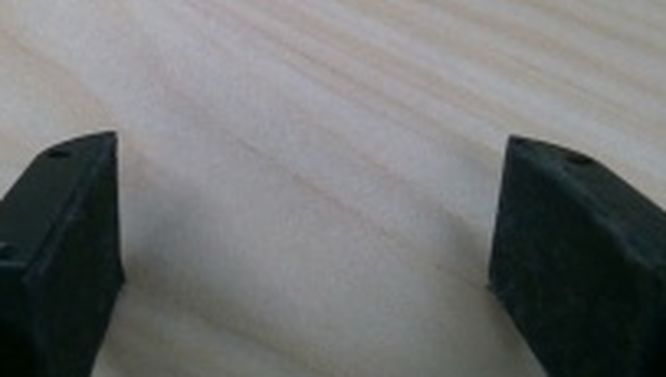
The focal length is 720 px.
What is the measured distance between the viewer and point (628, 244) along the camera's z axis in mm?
71

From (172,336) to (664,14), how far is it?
10.6 centimetres

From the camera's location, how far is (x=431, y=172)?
11.9 cm

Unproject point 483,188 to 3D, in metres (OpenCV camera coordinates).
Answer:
(0.024, 0.000, 0.119)

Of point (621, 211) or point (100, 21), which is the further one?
point (100, 21)

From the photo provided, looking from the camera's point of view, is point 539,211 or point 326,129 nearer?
point 539,211

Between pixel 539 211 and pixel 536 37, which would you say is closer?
pixel 539 211

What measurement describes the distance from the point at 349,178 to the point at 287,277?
0.019 metres

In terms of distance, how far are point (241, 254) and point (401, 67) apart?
0.044m

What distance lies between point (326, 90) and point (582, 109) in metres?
0.044

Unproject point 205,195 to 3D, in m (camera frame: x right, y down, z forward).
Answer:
(-0.021, 0.001, 0.113)

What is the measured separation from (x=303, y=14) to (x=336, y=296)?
52mm

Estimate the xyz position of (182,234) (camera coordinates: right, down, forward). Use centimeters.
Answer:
(-2.4, 0.7, 11.0)

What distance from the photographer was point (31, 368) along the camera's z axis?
0.204 ft

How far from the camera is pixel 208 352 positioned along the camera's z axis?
0.103m

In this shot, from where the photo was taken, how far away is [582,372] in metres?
0.079

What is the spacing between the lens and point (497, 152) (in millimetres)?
122

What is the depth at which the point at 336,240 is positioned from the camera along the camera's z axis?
113 mm

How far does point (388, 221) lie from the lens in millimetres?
115

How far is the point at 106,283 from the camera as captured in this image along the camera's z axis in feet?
0.268
